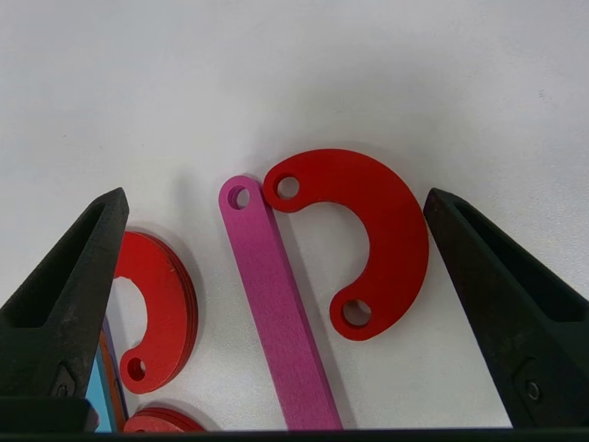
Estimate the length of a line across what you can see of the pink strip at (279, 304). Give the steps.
Actual size ≈ 1.9 cm
Opposite edges: (252, 313), (301, 298)
Size in pixels = √((301 − 252)² + (313 − 298)²) = 51 px
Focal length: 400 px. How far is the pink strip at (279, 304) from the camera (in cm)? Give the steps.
Depth = focal length × actual size ÷ size in pixels = 400 × 1.9 ÷ 51 = 14.9 cm
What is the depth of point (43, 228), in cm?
20.5
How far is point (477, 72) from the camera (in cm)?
12.8
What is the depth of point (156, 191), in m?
0.178
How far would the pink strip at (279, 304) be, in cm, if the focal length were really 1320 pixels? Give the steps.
Depth = focal length × actual size ÷ size in pixels = 1320 × 1.9 ÷ 51 = 49.2 cm
